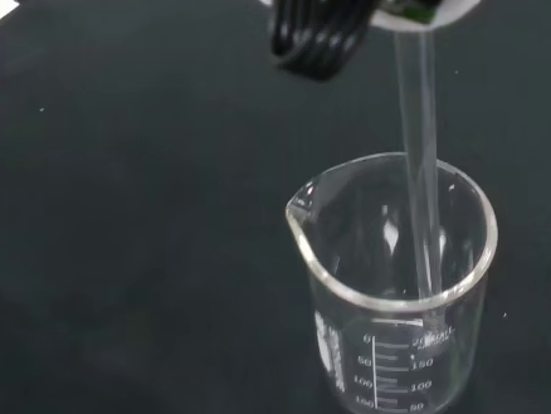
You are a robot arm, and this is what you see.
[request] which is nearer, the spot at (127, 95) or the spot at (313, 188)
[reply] the spot at (313, 188)
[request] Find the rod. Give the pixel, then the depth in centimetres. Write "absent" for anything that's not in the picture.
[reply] (422, 185), 27.8 centimetres
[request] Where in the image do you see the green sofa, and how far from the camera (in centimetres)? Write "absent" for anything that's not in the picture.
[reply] absent
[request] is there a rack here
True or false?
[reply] false
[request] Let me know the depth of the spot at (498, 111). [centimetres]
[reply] 42.1 centimetres
